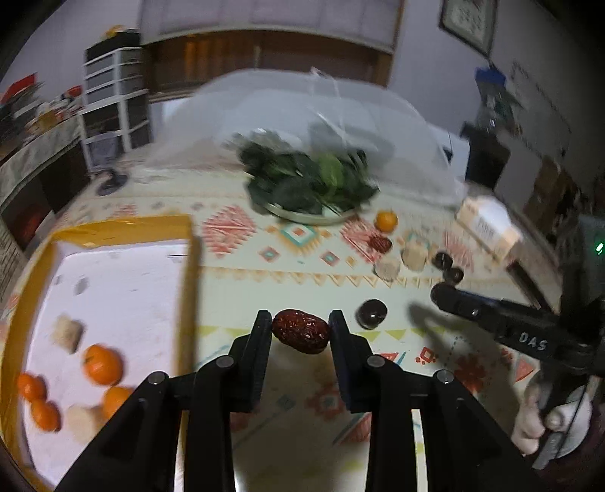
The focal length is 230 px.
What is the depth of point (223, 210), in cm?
31.5
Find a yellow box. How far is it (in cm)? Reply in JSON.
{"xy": [114, 226], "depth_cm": 21.2}
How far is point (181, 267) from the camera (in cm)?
23.0
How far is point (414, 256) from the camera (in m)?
0.272
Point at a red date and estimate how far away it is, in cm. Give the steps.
Pixel: (301, 336)
Edges: (294, 349), (306, 312)
Size in pixels = sqrt((306 - 294)**2 + (349 - 312)**2) = 39 px
True size ~ 2.0 cm
Distance from the camera = focal length * true size / size in pixels = 230 * 2.0 / 39 = 11.8 cm
